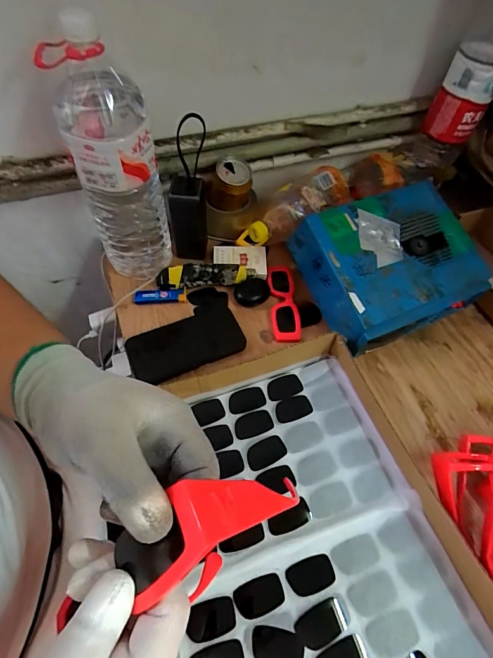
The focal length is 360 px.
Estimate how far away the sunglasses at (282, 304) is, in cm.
58.5
